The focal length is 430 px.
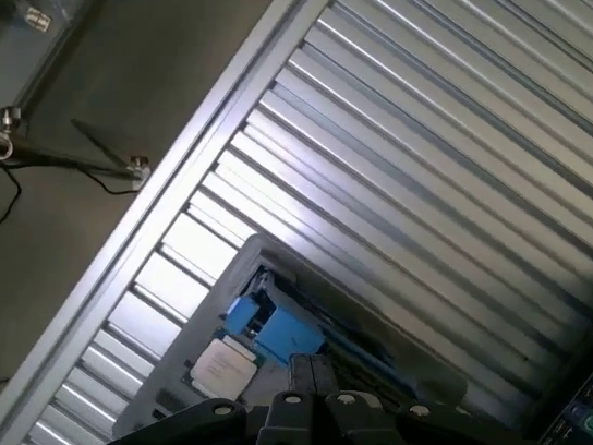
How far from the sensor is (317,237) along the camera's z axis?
347 mm

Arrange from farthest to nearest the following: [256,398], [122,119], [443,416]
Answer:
[122,119] → [256,398] → [443,416]

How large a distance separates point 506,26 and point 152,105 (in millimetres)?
990

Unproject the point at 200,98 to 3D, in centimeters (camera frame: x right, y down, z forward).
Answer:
(-26.1, -33.4, 115.7)

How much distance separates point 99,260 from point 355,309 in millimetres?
211

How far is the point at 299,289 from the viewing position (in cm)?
34.1

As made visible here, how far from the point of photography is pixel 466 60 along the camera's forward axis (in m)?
0.349

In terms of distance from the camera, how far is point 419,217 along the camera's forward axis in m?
0.348

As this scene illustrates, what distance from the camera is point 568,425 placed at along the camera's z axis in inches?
12.68

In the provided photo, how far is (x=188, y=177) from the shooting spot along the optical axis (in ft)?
1.128

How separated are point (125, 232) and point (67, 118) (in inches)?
38.99

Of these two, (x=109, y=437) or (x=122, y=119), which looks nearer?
(x=109, y=437)

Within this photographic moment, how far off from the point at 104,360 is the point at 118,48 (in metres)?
1.050

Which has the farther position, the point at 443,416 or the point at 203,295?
the point at 203,295

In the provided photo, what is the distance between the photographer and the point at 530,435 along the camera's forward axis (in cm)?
33.8

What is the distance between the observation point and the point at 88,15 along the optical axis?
114.9 centimetres

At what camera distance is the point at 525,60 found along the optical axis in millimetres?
350

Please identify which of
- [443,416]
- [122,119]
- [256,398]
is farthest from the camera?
[122,119]

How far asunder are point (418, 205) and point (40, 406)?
1.153 ft

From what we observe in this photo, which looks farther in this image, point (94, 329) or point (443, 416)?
point (94, 329)

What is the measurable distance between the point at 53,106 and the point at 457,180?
3.819ft

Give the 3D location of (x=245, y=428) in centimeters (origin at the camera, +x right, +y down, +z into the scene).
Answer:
(-1.2, 4.9, 9.9)

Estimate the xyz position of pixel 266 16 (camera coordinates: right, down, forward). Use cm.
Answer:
(-2.4, -16.3, 34.3)
